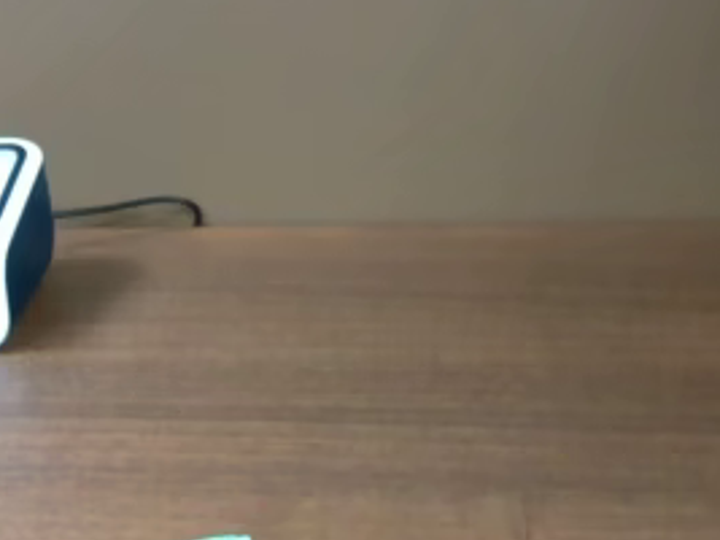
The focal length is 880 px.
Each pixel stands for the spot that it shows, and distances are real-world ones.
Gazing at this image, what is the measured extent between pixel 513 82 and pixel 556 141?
5.4 cm

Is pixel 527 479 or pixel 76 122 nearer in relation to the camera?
pixel 527 479

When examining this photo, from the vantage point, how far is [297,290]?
0.547 m

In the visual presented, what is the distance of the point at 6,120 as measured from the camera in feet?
1.981

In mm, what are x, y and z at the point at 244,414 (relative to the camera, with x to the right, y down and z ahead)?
(-57, 71, 435)

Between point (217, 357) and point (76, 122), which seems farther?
point (76, 122)

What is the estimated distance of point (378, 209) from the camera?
0.633 meters

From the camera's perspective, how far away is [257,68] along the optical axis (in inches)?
23.02

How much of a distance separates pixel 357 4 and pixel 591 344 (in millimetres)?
262

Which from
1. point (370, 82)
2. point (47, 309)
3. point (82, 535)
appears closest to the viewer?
point (82, 535)

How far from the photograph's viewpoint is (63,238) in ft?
2.033

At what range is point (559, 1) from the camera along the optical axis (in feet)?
1.846

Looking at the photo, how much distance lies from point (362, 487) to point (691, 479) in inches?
5.65

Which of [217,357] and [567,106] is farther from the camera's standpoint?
[567,106]

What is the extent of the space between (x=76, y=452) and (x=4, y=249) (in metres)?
0.129

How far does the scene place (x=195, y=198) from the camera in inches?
24.83

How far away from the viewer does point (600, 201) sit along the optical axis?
629 millimetres

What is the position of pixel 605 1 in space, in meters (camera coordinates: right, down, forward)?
(0.159, -0.174, 0.562)

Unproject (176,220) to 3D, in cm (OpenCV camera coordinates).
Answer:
(-13.4, -3.7, 63.8)

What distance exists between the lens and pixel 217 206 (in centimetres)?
63.3

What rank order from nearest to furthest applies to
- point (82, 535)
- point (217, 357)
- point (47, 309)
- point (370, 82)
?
point (82, 535) < point (217, 357) < point (47, 309) < point (370, 82)

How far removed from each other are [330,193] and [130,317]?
0.585 ft
